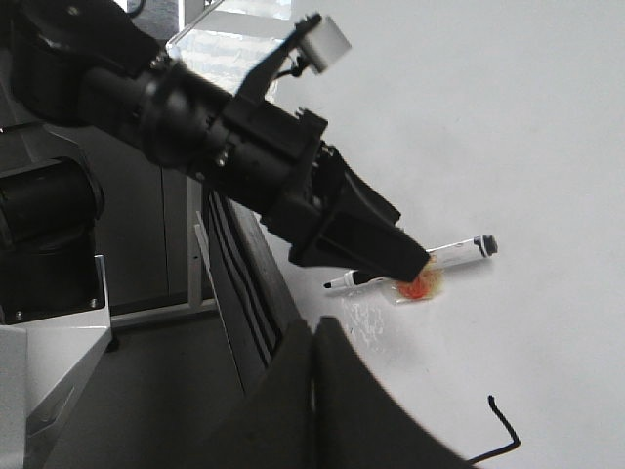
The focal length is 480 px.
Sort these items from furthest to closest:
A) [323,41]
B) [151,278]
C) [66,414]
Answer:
[151,278] → [66,414] → [323,41]

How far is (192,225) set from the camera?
1193 millimetres

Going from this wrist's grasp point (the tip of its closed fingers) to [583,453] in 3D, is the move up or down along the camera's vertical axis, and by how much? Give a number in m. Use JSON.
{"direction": "down", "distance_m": 0.096}

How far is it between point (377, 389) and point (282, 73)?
233mm

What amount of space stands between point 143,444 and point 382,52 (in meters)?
1.07

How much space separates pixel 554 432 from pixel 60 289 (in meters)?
0.45

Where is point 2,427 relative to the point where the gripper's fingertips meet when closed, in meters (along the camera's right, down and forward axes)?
(-0.114, 0.041, 0.056)

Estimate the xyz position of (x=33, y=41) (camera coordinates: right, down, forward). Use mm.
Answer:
(-138, -89, 236)

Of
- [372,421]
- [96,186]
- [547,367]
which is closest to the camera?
[372,421]

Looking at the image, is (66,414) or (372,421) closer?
(372,421)

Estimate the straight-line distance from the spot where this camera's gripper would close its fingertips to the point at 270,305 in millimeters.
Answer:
321

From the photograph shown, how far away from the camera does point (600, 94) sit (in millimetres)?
364

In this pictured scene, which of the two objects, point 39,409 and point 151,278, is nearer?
point 39,409

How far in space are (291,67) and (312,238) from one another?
104mm

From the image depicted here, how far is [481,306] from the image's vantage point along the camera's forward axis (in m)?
0.34

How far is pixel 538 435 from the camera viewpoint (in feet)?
0.94

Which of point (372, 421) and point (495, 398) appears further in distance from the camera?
point (495, 398)

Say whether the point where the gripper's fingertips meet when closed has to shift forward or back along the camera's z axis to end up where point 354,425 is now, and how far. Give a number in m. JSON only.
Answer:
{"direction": "back", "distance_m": 0.046}

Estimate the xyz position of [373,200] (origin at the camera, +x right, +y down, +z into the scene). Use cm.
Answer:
(3.2, -1.3, 26.6)

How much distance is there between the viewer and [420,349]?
0.34 meters

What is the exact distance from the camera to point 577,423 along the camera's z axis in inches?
10.92

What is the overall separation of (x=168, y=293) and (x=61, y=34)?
47.12 inches

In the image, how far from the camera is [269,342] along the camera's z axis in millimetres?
614

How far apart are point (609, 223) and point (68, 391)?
0.51 metres

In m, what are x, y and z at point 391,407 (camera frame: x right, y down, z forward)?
(0.012, 0.029, 0.077)

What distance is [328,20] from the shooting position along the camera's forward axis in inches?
10.26

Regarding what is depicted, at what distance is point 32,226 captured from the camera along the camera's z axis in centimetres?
42.1
